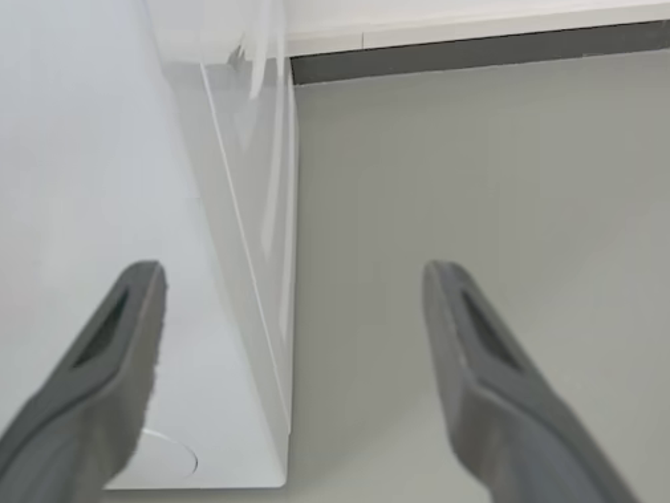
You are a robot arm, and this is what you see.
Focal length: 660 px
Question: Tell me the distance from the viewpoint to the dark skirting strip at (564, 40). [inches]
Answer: 34.2

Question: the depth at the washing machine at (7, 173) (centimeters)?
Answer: 25.7

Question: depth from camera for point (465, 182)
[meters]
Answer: 0.751

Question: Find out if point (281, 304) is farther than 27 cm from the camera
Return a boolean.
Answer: true

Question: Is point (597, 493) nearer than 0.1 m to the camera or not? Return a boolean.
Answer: true

